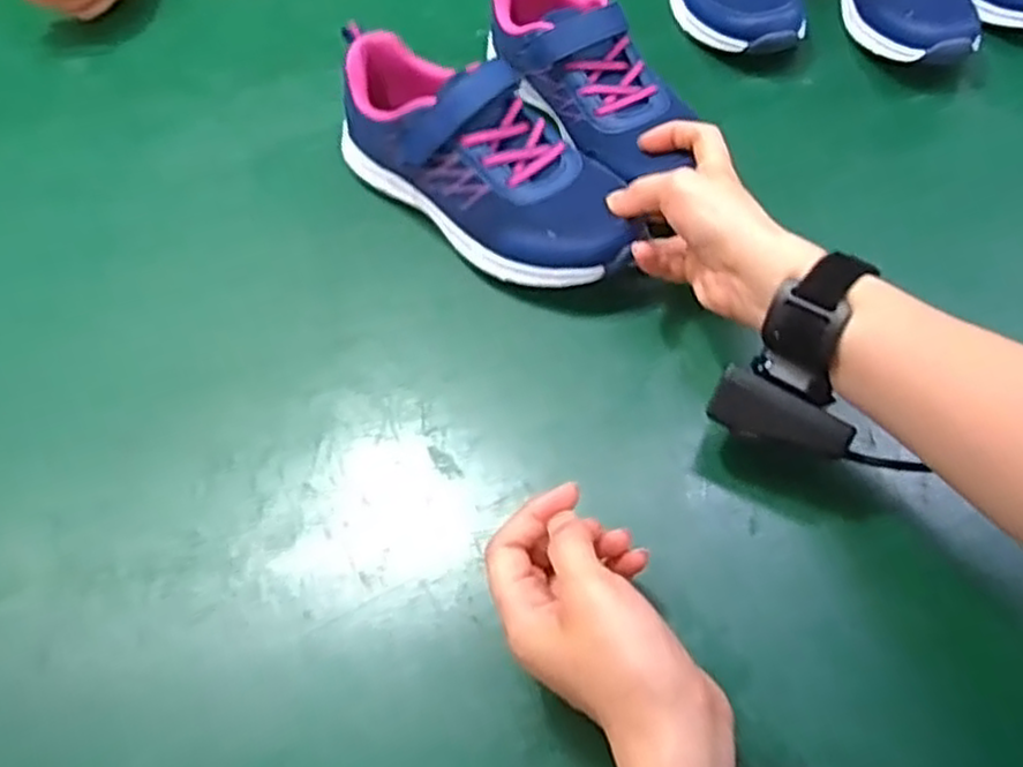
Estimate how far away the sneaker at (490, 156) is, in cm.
50.5
